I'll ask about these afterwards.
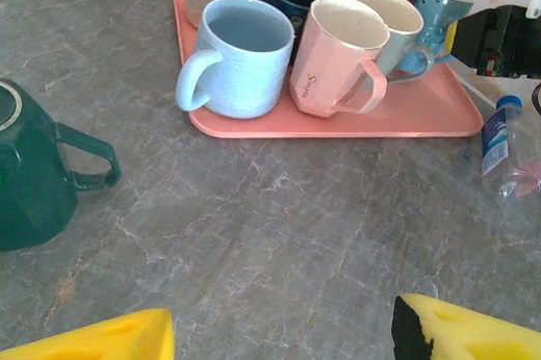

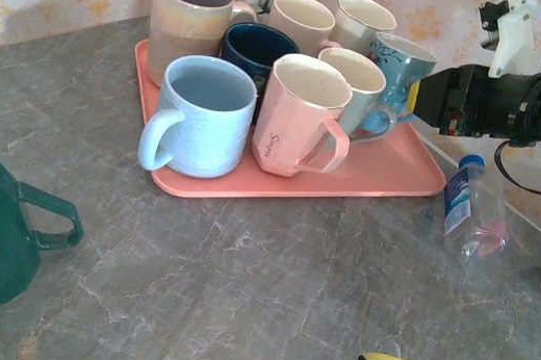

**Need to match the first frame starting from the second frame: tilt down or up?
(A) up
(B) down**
B

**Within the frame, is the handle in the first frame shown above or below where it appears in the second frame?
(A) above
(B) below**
A

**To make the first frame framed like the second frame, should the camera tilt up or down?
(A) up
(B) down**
A

